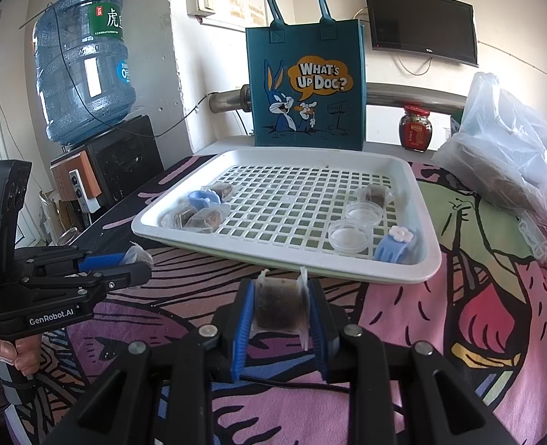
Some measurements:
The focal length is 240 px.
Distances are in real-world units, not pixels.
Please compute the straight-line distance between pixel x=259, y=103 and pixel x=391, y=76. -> 1.249 metres.
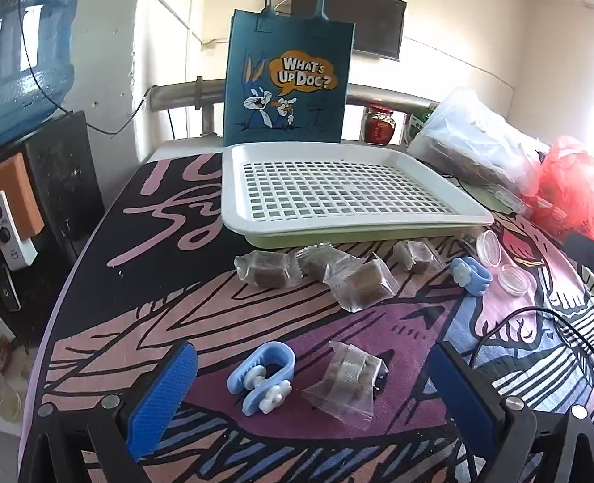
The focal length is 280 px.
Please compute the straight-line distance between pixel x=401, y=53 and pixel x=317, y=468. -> 1.999 metres.
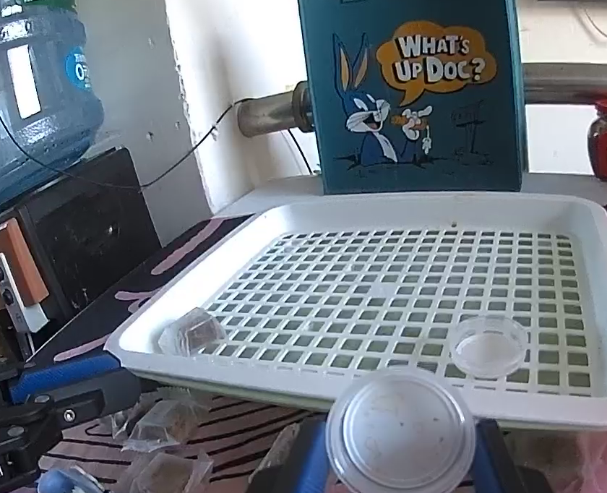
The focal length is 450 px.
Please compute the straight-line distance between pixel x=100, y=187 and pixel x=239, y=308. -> 0.363 metres.
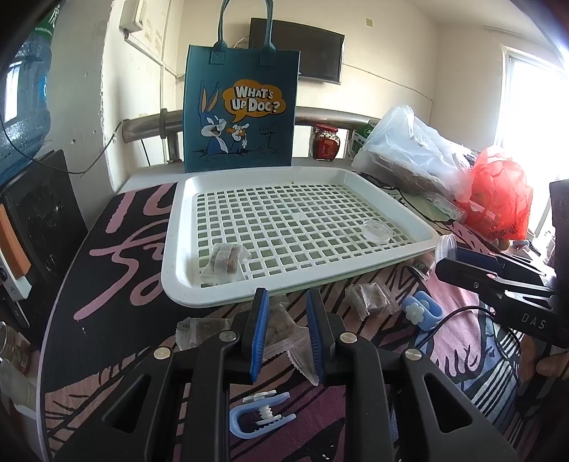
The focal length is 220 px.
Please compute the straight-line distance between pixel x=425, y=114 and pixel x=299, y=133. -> 1.678 metres.
